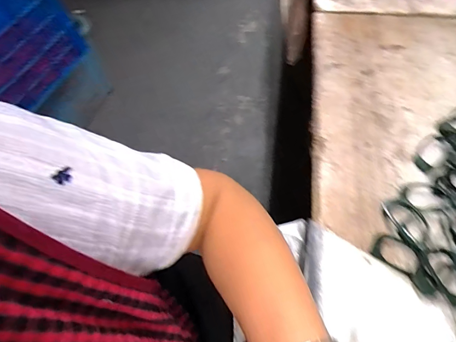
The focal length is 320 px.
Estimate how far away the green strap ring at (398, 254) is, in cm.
42.9
